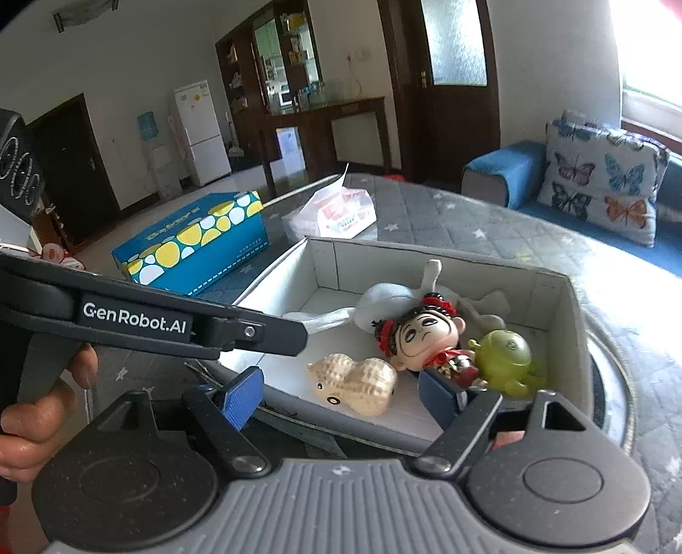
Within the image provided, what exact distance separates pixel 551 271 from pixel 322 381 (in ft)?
0.745

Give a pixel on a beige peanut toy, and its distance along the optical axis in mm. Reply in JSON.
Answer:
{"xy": [356, 382], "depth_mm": 222}

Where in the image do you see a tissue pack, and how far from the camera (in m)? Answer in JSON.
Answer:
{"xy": [341, 213], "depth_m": 0.457}

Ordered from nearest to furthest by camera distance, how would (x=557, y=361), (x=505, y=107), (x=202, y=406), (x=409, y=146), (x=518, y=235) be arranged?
(x=202, y=406), (x=557, y=361), (x=518, y=235), (x=505, y=107), (x=409, y=146)

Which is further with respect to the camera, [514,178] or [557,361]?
[514,178]

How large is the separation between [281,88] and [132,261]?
4.189 meters

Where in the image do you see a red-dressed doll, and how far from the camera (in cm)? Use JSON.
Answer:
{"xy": [422, 337], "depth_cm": 23.3}

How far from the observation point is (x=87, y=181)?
3.045 metres

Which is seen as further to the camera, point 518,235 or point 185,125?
point 185,125

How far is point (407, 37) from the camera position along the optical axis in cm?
179.8

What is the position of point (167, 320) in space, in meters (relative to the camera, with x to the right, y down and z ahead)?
(-0.054, 0.008, 0.087)

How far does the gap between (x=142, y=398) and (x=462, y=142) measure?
7.951 ft

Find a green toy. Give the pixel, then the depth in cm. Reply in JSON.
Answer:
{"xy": [505, 356], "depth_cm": 21.1}

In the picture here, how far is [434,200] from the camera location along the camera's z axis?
0.562m

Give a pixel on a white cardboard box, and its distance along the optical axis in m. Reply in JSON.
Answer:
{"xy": [554, 315], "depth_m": 0.257}

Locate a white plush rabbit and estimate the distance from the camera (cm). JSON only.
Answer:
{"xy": [384, 303], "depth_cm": 27.6}

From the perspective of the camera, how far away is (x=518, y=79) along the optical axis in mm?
1297

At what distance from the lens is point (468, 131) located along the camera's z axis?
1.902 m

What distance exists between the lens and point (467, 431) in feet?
0.220

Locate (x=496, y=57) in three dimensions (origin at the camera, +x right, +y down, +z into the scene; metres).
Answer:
(0.921, -1.418, 1.309)

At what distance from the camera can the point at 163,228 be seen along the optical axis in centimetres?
43.0

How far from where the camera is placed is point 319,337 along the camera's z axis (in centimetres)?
31.4

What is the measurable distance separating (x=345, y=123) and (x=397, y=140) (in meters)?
0.574
